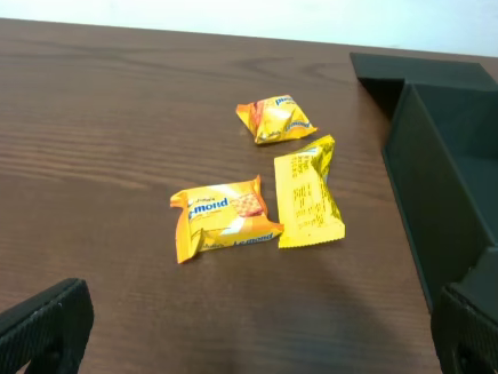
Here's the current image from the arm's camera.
Q: With x increasing to the right across the image, is the x-coordinate of the Apollo packet near 223,220 greater than that of the yellow candy packet near 311,220?
A: no
Q: If you number the objects in this photo along a horizontal line so that the Apollo packet near 223,220 gets a larger number than the yellow candy packet near 311,220, do you start counting from the right or left?
A: right
